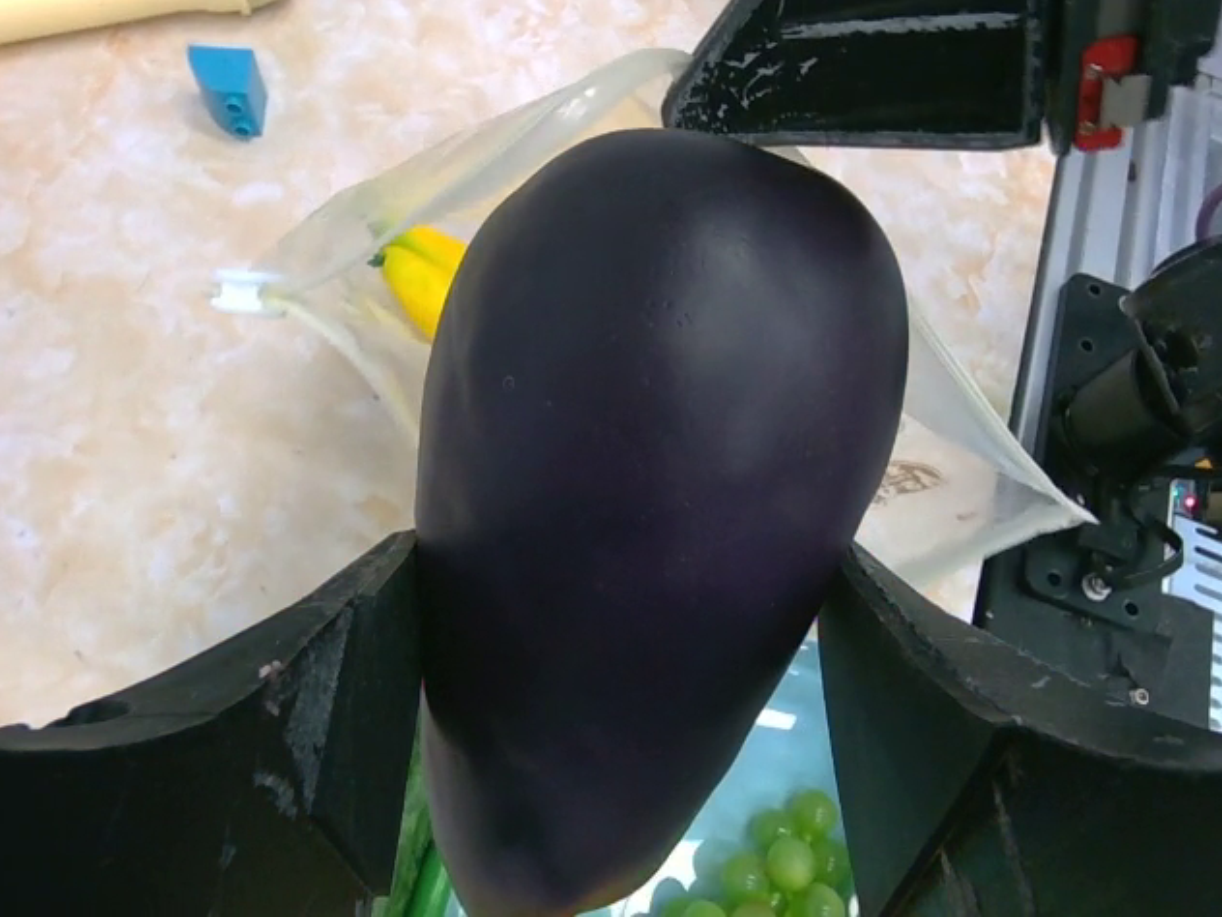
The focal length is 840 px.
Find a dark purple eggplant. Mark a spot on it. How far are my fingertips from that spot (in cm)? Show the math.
Where the fingertips would meet: pixel (620, 561), depth ≈ 14.9 cm
Dark purple eggplant: pixel (658, 511), depth ≈ 10.9 cm
Ahead = object depth − fingertip depth = 10.9 − 14.9 = -4.0 cm
Right of the fingertips ≈ 0.5 cm
Down from the fingertips ≈ -1.2 cm
Total distance = √(ahead² + right² + down²) = √((-4.0)² + 0.5² + (-1.2)²) = 4.2 cm
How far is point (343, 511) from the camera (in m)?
0.375
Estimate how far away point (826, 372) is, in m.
0.111
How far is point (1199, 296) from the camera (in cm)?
32.4
